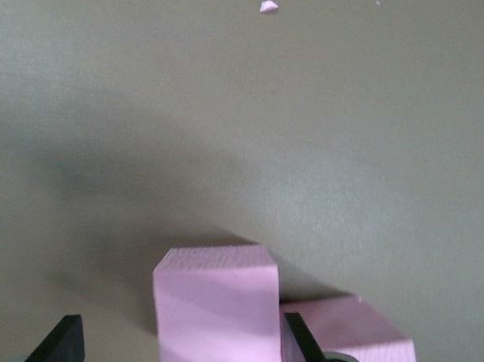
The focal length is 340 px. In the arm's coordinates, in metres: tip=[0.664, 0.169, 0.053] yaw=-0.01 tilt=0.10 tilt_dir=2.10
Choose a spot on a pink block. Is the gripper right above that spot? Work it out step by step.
Pink block: at (216, 293)
Spot straight below the gripper: (183, 317)
Error right in the picture ≈ 0.016 m
Error up in the picture ≈ 0.014 m
Picture right, in the arm's axes = (cos(yaw), sin(yaw)) = (cos(-0.01), sin(-0.01)) = (1.000, -0.010)
Picture up, in the arm's axes = (-sin(yaw), cos(yaw)) = (0.010, 1.000)
Move = error right × picture right + error up × picture up = 0.016 × (1.000, -0.010) + 0.014 × (0.010, 1.000) = (0.016, 0.014) m
Target = tip + move = (0.664, 0.169) + (0.016, 0.014) = (0.680, 0.183) m
Distance to move = √(0.016² + 0.014²) = 0.021 m
Lined up (within 0.02 m)? 0.021 ≥ 0.02, so no
